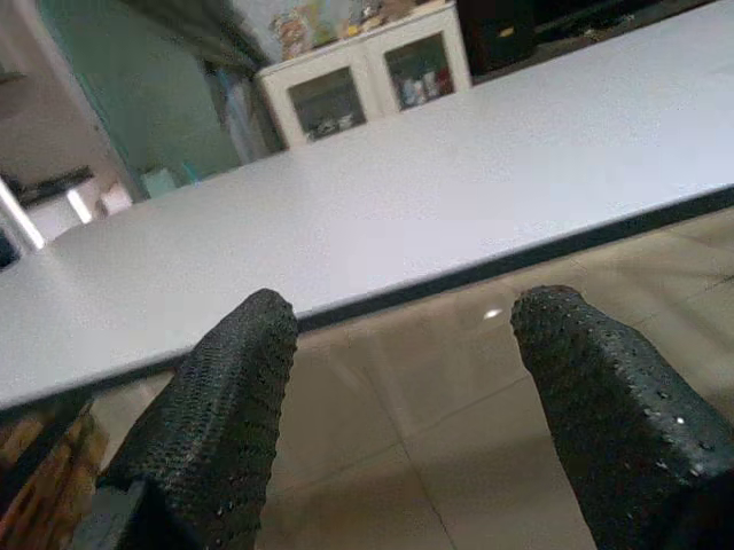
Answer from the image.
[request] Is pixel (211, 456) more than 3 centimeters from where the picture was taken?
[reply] Yes.
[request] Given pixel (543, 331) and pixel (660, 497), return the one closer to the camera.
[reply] Pixel (660, 497).
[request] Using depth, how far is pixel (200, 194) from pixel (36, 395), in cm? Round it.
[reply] 48 centimeters.
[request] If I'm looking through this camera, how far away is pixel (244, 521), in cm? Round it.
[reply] 7 centimeters.
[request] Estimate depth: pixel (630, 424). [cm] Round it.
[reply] 7 centimeters.
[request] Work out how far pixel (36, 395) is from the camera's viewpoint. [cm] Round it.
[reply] 35 centimeters.
